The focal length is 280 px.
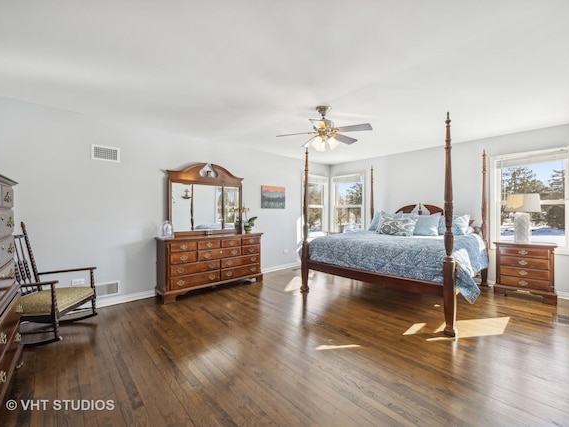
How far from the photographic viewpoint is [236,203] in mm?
5015

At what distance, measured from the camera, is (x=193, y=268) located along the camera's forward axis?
407 cm

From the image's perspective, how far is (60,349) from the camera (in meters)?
2.53

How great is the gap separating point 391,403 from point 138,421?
1.54 meters

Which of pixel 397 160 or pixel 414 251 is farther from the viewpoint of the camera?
pixel 397 160

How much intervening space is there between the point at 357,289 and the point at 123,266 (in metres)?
3.39

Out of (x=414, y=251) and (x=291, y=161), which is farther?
(x=291, y=161)

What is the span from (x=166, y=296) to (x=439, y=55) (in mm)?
3983

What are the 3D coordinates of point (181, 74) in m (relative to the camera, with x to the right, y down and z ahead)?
(-0.90, -1.22, 2.46)

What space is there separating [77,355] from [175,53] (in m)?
2.62

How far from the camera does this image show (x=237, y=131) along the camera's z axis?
4.15 meters

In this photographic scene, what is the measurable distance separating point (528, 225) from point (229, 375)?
4.29 m

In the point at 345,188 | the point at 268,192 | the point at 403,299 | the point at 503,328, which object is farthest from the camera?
the point at 345,188

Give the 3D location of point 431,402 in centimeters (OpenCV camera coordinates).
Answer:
(94, 120, 174)

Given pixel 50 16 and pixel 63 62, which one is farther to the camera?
pixel 63 62

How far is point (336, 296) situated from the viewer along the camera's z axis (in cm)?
396

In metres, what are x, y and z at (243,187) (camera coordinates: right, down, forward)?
(-0.75, -0.48, 5.16)

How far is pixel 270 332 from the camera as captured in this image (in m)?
2.81

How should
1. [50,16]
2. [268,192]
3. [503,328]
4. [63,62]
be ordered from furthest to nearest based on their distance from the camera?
[268,192], [503,328], [63,62], [50,16]

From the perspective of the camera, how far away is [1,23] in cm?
181

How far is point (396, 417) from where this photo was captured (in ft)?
5.35

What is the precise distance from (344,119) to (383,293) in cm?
257

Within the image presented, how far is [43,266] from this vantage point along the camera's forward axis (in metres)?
3.28
